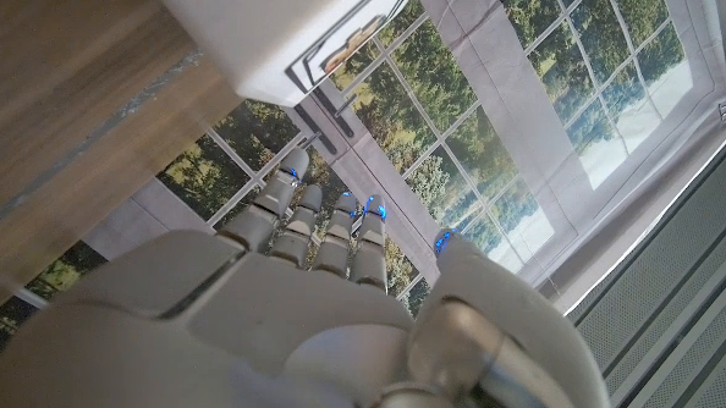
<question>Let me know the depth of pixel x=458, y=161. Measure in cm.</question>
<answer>~61.1 centimetres</answer>
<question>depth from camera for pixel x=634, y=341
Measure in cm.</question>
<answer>~111.1 centimetres</answer>
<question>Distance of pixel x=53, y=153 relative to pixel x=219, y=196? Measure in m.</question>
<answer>~0.301 metres</answer>
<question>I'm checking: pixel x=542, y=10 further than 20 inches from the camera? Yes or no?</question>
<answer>yes</answer>
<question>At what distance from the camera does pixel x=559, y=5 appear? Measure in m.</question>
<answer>~0.608 metres</answer>
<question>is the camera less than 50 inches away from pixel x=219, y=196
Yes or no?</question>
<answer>yes</answer>
